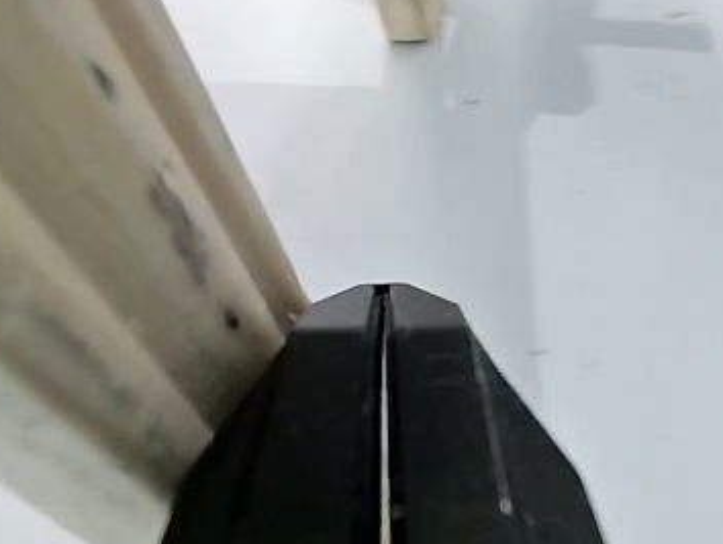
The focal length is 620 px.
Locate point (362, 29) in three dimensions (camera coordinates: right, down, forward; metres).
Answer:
(0.000, -0.090, 0.228)

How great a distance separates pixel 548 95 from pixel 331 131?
72 millimetres

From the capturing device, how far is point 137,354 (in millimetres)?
67

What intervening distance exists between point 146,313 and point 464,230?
118 millimetres

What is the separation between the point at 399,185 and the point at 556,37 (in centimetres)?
8.6

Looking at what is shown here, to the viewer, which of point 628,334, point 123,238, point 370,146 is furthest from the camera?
point 370,146

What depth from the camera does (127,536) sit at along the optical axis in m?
0.071

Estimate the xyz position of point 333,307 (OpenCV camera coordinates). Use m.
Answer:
(-0.004, 0.005, 0.086)

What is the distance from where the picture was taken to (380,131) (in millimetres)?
198

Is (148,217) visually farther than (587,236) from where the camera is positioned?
No

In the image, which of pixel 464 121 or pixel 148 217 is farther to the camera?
pixel 464 121

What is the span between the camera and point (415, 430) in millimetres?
65

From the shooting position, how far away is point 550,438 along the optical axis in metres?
0.066

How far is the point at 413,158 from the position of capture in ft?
0.624

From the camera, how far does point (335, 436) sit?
6.5 cm

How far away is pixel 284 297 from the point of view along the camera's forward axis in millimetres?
92

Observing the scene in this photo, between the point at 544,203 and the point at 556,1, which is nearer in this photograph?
the point at 544,203

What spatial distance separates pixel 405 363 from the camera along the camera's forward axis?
0.238 feet

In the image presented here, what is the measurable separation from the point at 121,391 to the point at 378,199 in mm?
126

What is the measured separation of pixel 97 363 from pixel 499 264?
4.69 inches

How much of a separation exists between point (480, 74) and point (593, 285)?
0.089 meters

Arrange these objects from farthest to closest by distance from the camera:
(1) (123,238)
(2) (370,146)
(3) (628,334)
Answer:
(2) (370,146), (3) (628,334), (1) (123,238)

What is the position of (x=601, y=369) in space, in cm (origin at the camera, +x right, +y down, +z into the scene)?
(5.6, 2.3, 14.3)
